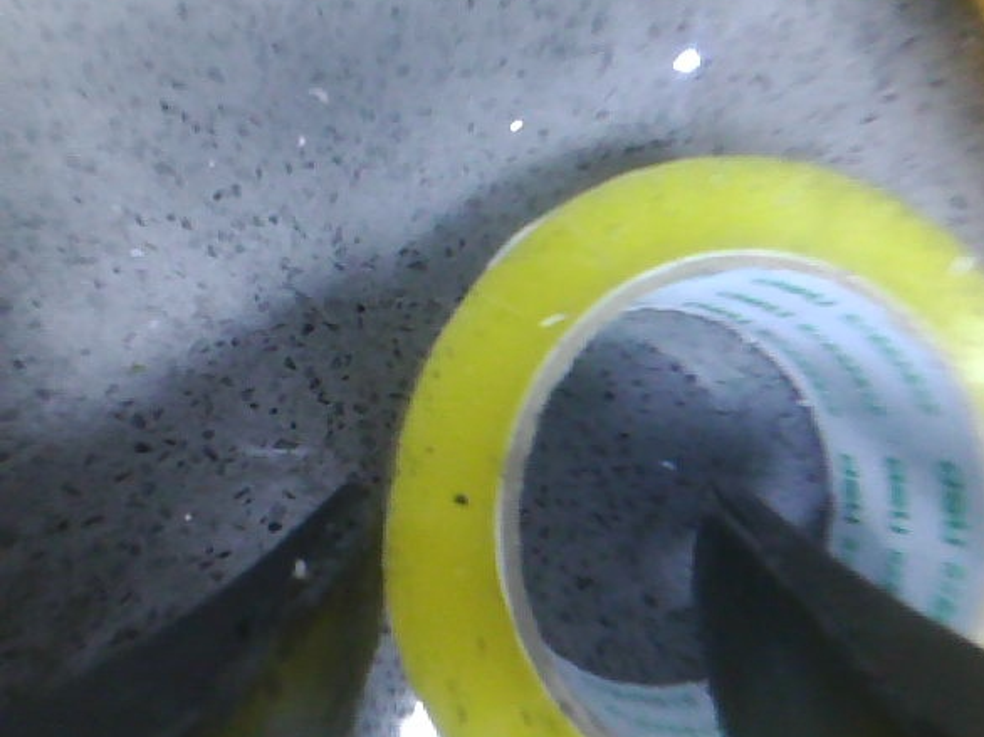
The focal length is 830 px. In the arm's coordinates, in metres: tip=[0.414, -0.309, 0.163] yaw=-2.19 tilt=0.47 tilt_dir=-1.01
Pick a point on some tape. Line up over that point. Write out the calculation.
Tape: at (912, 356)
Going straight down, the gripper lands at: (535, 579)
Error right in the picture ≈ 0.062 m
Error up in the picture ≈ 0.034 m
Picture right, in the arm's axes = (cos(yaw), sin(yaw)) = (cos(-2.19), sin(-2.19)) = (-0.580, -0.814)
Picture up, in the arm's axes = (-sin(yaw), cos(yaw)) = (0.814, -0.580)
Move = error right · picture right + error up · picture up = 0.062 · (-0.580, -0.814) + 0.034 · (0.814, -0.580) = (-0.008, -0.070) m
New position = tip + move = (0.414, -0.309) + (-0.008, -0.070) = (0.406, -0.379) m
Distance to move = √((-0.008)² + (-0.070)²) = 0.070 m
Lined up already (within 0.02 m)? 0.070 ≥ 0.02, so no
